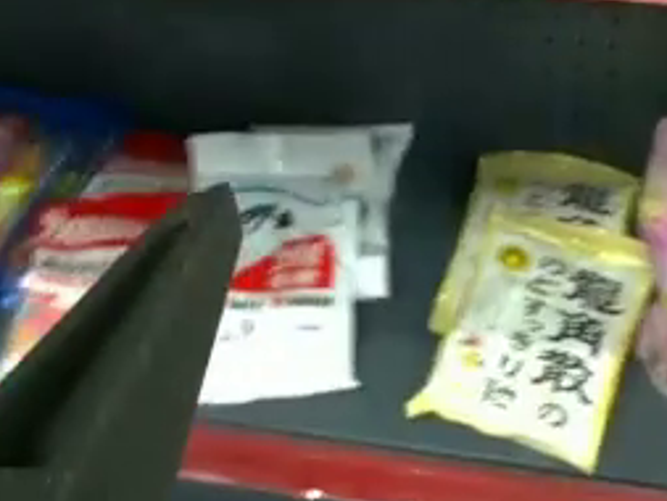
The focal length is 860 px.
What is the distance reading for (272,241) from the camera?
669 mm

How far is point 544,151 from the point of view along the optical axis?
727 millimetres

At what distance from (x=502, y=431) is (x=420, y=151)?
29.1cm

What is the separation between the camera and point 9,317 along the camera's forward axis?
0.718 metres

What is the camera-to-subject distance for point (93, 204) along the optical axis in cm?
73.4

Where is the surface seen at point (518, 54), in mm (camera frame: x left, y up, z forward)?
(-145, 153, 664)

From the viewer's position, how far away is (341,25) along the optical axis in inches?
27.50

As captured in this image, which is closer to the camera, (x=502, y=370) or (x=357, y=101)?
(x=502, y=370)

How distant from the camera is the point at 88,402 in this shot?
0.088 metres

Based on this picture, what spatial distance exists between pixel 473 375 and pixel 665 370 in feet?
0.437

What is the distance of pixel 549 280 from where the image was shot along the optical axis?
632mm

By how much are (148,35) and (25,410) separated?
2.357ft

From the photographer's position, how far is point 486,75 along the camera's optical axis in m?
0.688

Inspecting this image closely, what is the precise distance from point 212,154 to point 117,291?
62.4 cm

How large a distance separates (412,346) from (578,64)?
25.4 centimetres

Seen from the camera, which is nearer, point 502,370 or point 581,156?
point 502,370

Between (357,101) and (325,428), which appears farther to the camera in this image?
(357,101)

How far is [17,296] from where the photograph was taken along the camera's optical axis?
72.7 cm

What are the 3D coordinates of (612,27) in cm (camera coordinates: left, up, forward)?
(-20.9, 16.7, 62.2)

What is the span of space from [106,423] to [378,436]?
0.522 m

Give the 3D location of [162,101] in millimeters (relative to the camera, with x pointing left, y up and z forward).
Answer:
(148, 133, 823)
